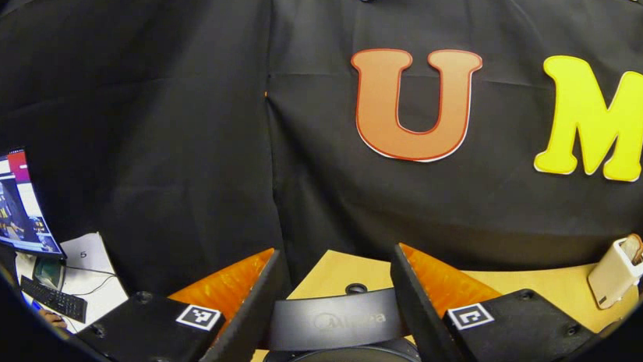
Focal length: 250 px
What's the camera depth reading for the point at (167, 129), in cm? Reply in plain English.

Somewhere near 58.8 cm.

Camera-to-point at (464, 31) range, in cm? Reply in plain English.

The depth is 39.6 cm.

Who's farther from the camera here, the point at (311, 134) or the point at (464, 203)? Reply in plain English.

That's the point at (311, 134).

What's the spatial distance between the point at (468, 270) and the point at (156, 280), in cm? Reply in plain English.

Roughly 101.7 cm in a straight line.

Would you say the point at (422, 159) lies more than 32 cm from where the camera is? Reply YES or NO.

YES

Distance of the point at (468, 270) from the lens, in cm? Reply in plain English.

I'd estimate 58.5 cm.

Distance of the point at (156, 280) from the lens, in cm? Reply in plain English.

It's 67.7 cm away.

